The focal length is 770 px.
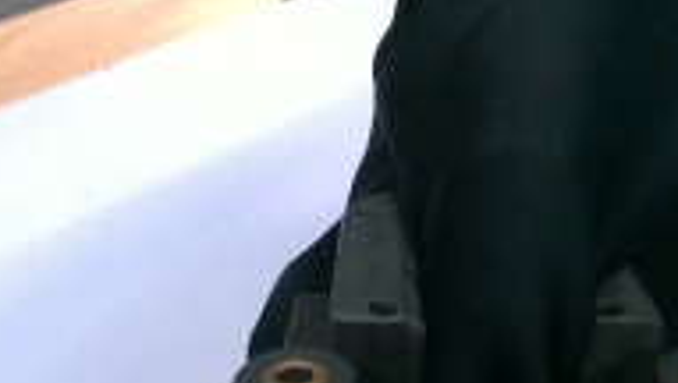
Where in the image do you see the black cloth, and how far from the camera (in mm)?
(587, 179), 88 mm

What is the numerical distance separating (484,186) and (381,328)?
2.0cm

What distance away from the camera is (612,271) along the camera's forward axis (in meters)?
0.092

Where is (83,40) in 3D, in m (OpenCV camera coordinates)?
(-0.140, -0.083, 0.434)

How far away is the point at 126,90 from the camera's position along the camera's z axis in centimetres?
37.8

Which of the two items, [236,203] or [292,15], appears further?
[292,15]

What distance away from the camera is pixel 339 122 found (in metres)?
0.368

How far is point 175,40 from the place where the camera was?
0.437 m

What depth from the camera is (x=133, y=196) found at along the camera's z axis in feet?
1.086

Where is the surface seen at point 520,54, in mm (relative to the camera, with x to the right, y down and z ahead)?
(22, -17, 93)

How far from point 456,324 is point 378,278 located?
0.47 inches

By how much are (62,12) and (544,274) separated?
1.404 feet

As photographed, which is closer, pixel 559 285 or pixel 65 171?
pixel 559 285

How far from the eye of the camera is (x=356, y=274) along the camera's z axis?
0.090 m

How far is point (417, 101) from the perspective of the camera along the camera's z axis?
10.2 cm

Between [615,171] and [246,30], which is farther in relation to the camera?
[246,30]

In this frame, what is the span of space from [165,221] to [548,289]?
259mm

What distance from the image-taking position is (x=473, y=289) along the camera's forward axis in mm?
81
